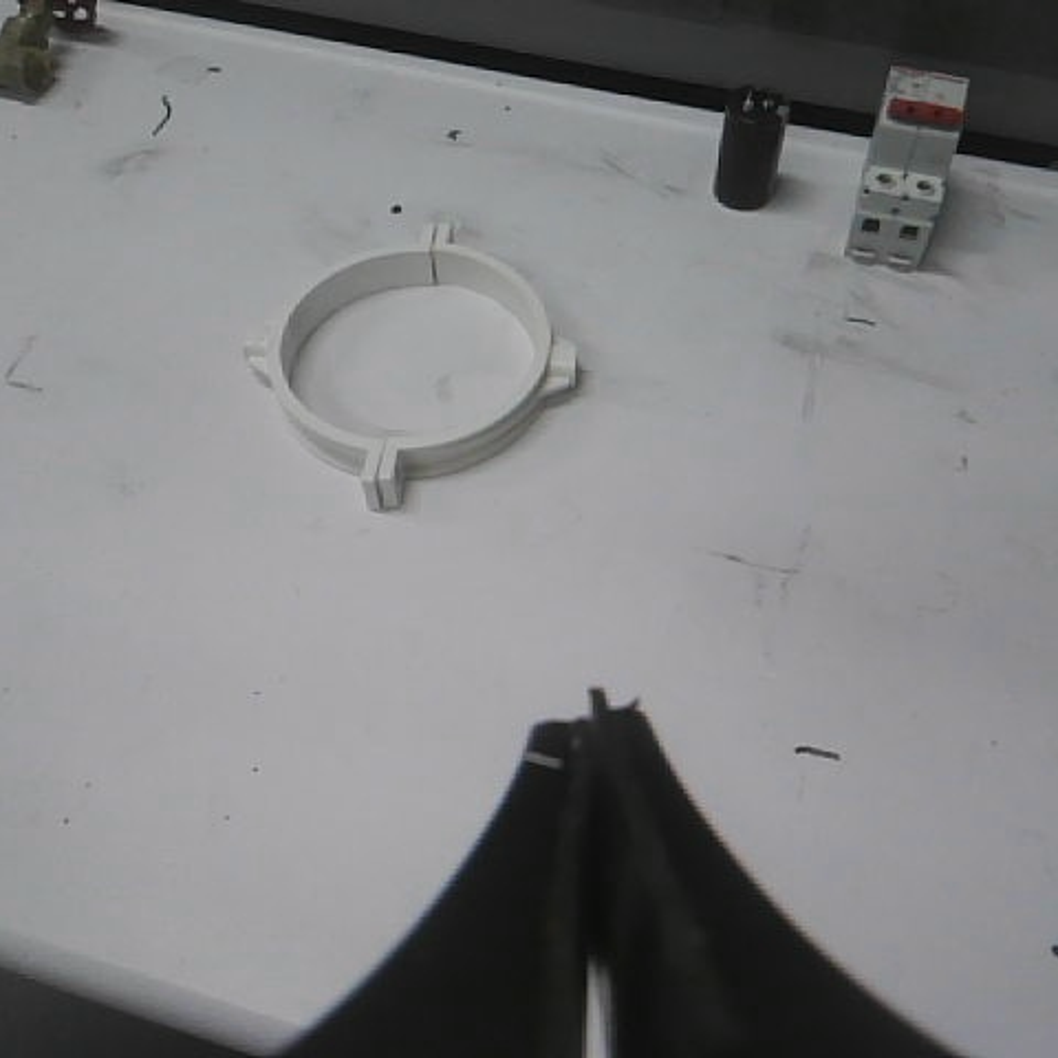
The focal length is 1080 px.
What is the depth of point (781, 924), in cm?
7.6
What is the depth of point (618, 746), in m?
0.105
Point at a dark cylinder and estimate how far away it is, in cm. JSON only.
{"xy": [754, 115], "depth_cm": 51.1}
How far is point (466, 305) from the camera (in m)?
0.512
